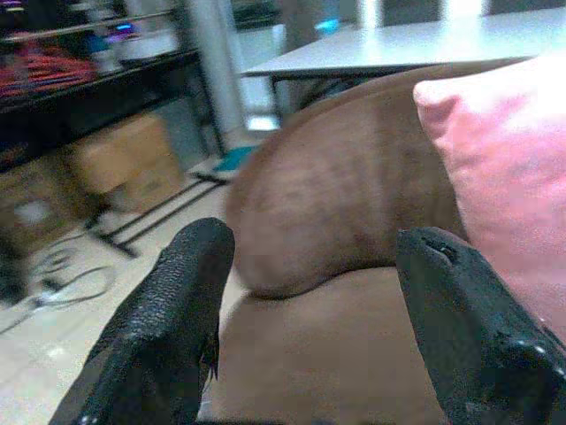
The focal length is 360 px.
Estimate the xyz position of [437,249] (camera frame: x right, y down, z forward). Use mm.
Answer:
(34, 9, 81)

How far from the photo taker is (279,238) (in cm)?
66.7

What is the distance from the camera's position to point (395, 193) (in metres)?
0.68

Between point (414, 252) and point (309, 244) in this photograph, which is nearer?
point (414, 252)

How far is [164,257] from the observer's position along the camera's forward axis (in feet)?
0.26

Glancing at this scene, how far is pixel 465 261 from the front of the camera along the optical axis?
0.07 m

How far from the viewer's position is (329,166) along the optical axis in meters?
0.68

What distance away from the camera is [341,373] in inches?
21.07

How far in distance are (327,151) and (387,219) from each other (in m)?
0.17

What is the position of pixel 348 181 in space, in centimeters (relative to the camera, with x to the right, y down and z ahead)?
(11.7, -5.7, 68.9)

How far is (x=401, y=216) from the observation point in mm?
690

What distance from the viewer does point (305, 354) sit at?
1.902 ft

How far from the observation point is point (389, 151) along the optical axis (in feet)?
2.21

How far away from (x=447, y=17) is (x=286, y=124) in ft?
2.93

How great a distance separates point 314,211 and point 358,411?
13.32 inches

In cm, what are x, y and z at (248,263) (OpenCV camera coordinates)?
(-7.1, 9.7, 67.2)

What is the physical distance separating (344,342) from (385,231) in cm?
23.6

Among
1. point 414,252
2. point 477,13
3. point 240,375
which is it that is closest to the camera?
point 414,252

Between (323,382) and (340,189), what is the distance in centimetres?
33.6

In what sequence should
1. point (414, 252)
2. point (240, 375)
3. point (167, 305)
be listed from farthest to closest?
point (240, 375)
point (414, 252)
point (167, 305)

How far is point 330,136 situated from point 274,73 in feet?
1.20

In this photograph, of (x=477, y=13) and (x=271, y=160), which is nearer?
(x=271, y=160)

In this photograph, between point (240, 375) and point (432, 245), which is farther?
point (240, 375)
